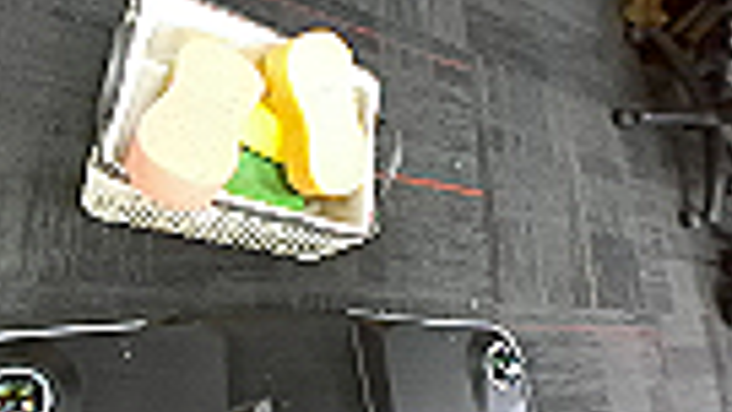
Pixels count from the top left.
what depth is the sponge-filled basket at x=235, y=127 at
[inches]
Somewhere near 23 inches.
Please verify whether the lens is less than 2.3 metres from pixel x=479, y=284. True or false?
true
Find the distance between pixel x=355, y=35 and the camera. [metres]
About 1.05 metres.
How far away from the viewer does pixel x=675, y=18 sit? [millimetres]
About 1729 millimetres from the camera.
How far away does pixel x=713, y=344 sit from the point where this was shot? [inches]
Roughly 61 inches from the viewpoint.
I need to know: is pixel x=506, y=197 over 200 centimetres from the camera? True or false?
false
